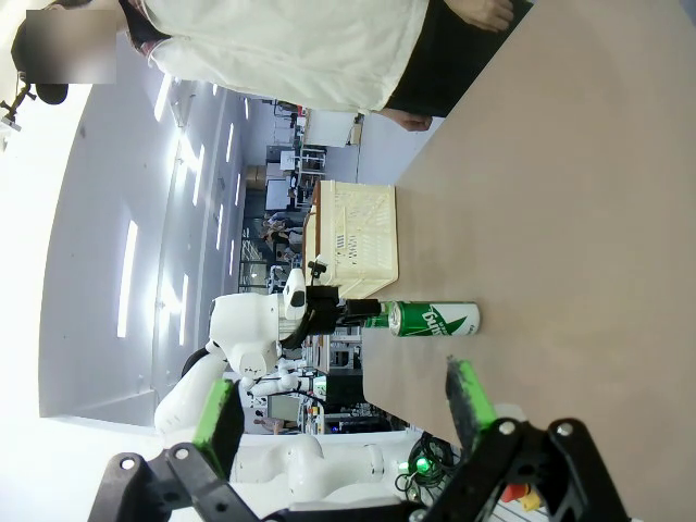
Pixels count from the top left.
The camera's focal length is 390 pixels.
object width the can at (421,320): 4.9cm
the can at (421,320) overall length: 13.8cm
